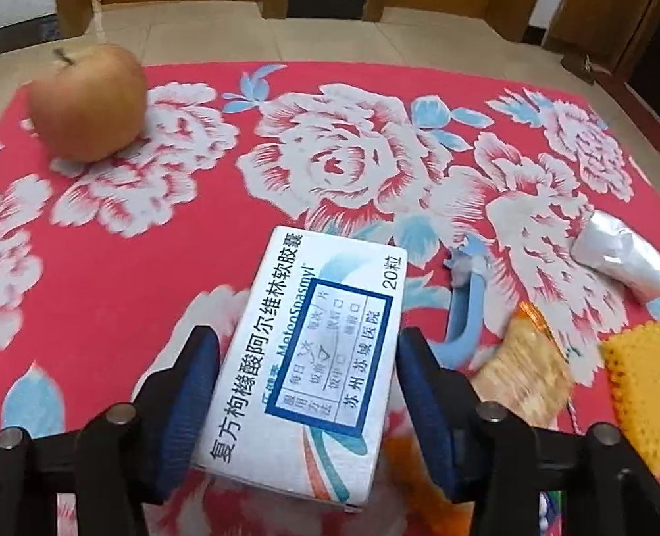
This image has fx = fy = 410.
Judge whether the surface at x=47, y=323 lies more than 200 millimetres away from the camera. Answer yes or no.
no
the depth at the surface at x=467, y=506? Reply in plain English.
Looking through the camera, the surface at x=467, y=506 is about 119 millimetres away.
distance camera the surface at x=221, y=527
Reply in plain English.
The surface at x=221, y=527 sits 118 millimetres from the camera.
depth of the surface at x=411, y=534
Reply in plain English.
The distance from the camera to the surface at x=411, y=534 comes out to 127 millimetres.
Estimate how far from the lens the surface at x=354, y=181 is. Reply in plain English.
Relative to the camera, the surface at x=354, y=181 sits at a depth of 219 millimetres.
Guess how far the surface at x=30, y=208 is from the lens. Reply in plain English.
The distance between the lens and the surface at x=30, y=208 is 173 millimetres.
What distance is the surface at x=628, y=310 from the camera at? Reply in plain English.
From the viewpoint of this photo, the surface at x=628, y=310 is 202 millimetres away.
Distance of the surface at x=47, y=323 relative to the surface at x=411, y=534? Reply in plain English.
The surface at x=47, y=323 lies at a distance from the surface at x=411, y=534 of about 172 millimetres.
